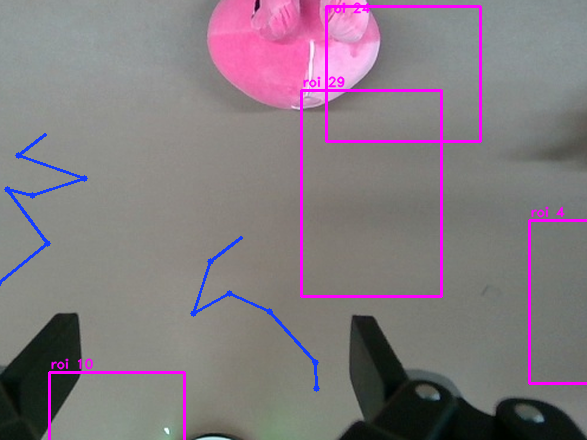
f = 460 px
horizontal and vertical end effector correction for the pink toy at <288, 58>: Right: 5.4 centimetres, up: 14.7 centimetres
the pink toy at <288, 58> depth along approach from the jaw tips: 31.2 centimetres
